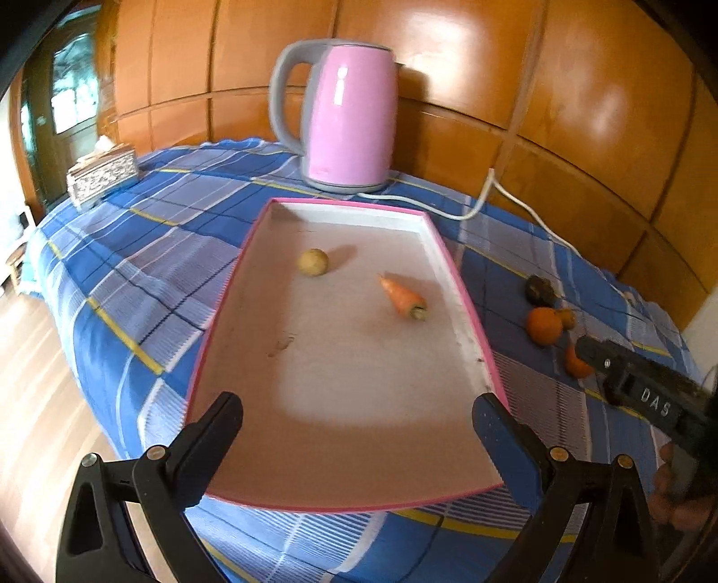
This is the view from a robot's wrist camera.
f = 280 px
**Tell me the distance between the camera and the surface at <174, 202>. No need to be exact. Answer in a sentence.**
The camera is separated from the surface at <174, 202> by 14in.

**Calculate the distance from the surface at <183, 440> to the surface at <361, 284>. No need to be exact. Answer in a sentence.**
The 3D distance between the surface at <183, 440> and the surface at <361, 284> comes to 8in.

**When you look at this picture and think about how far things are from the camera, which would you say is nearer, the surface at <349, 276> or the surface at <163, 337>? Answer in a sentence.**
Of the two, the surface at <349, 276> and the surface at <163, 337>, the one nearest the camera is the surface at <163, 337>.

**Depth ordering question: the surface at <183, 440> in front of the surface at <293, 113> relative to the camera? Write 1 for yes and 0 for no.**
1

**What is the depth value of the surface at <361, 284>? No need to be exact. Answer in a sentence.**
The distance from the camera to the surface at <361, 284> is 10in.

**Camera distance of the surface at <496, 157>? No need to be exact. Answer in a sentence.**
In camera coordinates, the surface at <496, 157> has a depth of 17in.

